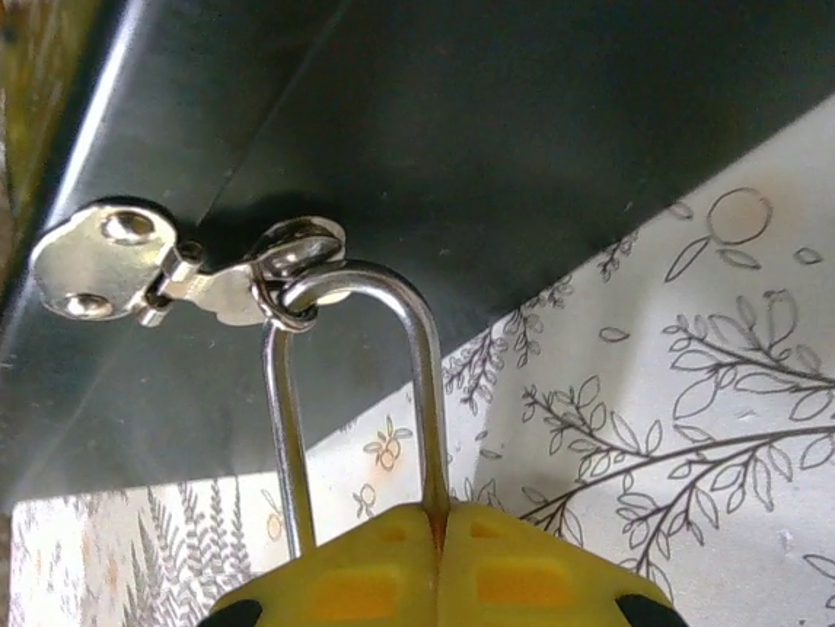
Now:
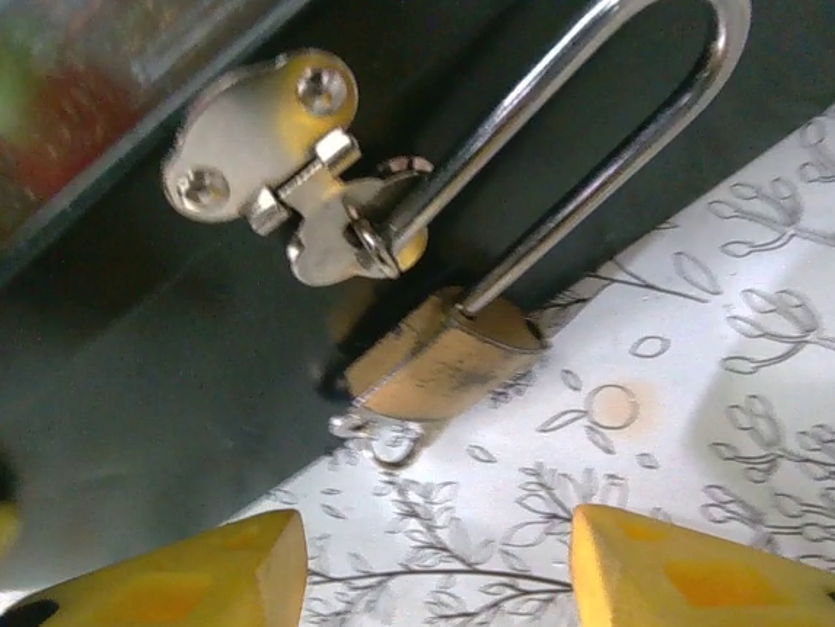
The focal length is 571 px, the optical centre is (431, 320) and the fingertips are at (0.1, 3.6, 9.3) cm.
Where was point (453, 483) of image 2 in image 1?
[593, 377]
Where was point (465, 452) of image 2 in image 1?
[598, 339]
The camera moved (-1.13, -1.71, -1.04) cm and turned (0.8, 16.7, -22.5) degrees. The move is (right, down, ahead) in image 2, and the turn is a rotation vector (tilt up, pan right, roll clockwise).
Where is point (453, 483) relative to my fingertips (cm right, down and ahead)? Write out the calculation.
Match in image 1: (593, 377)
Lens distortion: small
Corrected for the turn = (593, 377) rotated by (-0.8, -16.7, 22.5) degrees = (392, 407)
Disparity in y = 407 - 483 = -76 px
Pixels from centre = 407 - 320 = 87 px
Depth = (focal length * move down - pixels from centre * move ahead) / disparity = (571 * (-1.71) - 87 * (-1.04)) / (-76) = (-976.41 - (-90.48)) / (-76) = -885.93 / (-76) = 11.7 cm
Right of the camera = (x - centre x) * depth / focal length = (453 - 431) * 11.7 / 571 = 0.5 cm
Down from the camera = (y - centre y) * depth / focal length = (483 - 320) * 11.7 / 571 = 3.3 cm
From the fingertips = (right, down, depth) - fingertips = (0.5, 3.3, 11.7) - (0.1, 3.6, 9.3) = (0.4, -0.3, 2.4) cm
Would the fingertips close on that exact spot? no
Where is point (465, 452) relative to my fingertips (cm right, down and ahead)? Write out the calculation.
Match in image 1: (598, 339)
Lens distortion: small
Corrected for the turn = (598, 339) rotated by (-0.8, -16.7, 22.5) degrees = (411, 374)
Disparity in y = 374 - 452 = -78 px
Pixels from centre = 374 - 320 = 54 px
Depth = (focal length * move down - pixels from centre * move ahead) / disparity = (571 * (-1.71) - 54 * (-1.04)) / (-78) = (-976.41 - (-56.16)) / (-78) = -920.25 / (-78) = 11.8 cm
Right of the camera = (x - centre x) * depth / focal length = (465 - 431) * 11.8 / 571 = 0.7 cm
Down from the camera = (y - centre y) * depth / focal length = (452 - 320) * 11.8 / 571 = 2.7 cm
From the fingertips = (right, down, depth) - fingertips = (0.7, 2.7, 11.8) - (0.1, 3.6, 9.3) = (0.6, -0.9, 2.5) cm
Would the fingertips close on that exact spot? no
